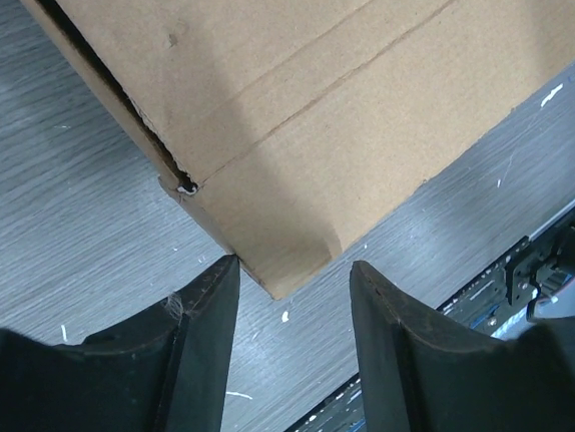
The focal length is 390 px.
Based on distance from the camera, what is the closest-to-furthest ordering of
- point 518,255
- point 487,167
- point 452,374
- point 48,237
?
point 452,374, point 48,237, point 487,167, point 518,255

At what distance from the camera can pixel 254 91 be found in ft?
0.387

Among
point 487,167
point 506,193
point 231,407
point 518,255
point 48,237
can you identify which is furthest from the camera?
point 518,255

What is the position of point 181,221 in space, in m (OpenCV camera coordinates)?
(-0.057, 0.003, 0.213)

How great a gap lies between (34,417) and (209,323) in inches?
2.36

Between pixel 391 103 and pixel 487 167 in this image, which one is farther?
pixel 487 167

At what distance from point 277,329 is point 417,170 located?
17.5cm

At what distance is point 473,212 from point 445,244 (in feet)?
0.130

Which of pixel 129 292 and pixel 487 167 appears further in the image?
pixel 487 167

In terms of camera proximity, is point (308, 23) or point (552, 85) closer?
point (308, 23)

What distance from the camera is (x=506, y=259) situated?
419 mm

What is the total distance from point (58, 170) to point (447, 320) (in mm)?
169

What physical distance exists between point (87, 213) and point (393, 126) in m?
0.145

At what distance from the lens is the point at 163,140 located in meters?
0.114

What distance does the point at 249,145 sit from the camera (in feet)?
0.402

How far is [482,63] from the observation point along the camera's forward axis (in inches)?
5.99

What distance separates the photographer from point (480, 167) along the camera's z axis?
333mm

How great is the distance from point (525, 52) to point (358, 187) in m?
0.097

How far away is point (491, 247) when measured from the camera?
1.292 feet

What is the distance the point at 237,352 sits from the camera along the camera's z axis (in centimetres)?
27.1

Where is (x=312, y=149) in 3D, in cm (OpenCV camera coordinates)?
(0.8, -2.2, 13.0)

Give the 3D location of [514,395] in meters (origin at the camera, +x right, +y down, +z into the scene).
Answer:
(0.025, 0.020, 0.042)

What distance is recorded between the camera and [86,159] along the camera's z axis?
0.587ft
